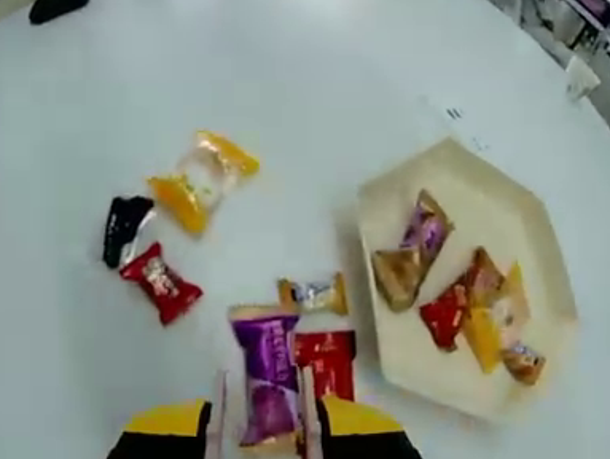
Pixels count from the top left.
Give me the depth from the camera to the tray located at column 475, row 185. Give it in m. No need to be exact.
Its depth is about 0.27 metres.
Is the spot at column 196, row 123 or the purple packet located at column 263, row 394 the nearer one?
The purple packet located at column 263, row 394.
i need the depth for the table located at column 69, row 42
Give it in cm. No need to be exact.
Close to 29 centimetres.
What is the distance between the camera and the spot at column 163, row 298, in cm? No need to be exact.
It's roughly 18 centimetres from the lens.
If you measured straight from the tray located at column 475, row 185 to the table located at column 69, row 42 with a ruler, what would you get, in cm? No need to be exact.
It comes to 46 centimetres.
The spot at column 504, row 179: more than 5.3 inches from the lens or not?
Yes
